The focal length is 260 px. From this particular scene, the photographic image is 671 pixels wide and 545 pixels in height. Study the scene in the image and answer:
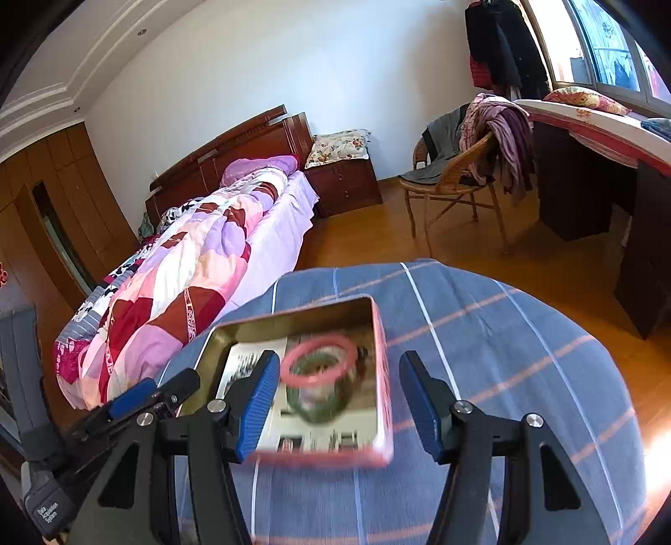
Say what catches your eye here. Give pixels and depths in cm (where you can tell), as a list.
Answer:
- tin (380,336): 20.8 cm
- pink bangle (319,361)
- green bangle (323,403)
- dark desk (587,176)

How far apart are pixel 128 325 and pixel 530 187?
1.603 m

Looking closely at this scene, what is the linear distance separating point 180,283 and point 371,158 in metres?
1.933

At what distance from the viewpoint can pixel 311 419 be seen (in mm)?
206

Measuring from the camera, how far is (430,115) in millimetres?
1767

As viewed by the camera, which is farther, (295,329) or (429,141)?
(429,141)

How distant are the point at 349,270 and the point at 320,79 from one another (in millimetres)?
2192

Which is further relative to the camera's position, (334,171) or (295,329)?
(334,171)

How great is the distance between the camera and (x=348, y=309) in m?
0.254

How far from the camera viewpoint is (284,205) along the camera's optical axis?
4.565 feet

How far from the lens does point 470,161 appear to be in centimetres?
78.4

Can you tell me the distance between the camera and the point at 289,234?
1.351m

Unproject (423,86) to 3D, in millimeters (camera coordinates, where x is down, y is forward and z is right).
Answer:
(-1722, 1608, 723)

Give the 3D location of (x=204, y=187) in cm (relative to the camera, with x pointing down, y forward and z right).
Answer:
(-96.9, 208.0, -127.4)

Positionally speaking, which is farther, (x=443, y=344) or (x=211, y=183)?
(x=211, y=183)

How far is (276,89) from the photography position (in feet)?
5.610

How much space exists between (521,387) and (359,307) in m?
0.168

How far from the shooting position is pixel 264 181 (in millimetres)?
1438
